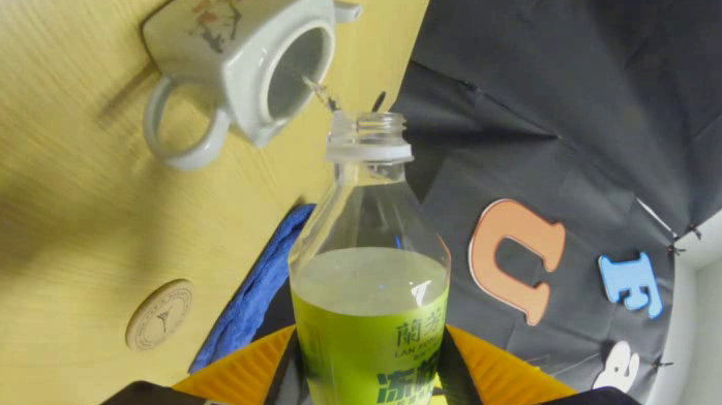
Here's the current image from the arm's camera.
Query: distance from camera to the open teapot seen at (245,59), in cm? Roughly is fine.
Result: 10 centimetres
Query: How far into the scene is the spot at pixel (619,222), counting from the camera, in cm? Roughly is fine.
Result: 96 centimetres
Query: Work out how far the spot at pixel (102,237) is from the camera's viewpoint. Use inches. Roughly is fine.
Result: 6 inches
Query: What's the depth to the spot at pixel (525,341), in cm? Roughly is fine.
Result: 68 centimetres
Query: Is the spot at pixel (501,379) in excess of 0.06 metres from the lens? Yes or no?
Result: Yes
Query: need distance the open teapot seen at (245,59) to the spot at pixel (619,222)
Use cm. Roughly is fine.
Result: 133 centimetres
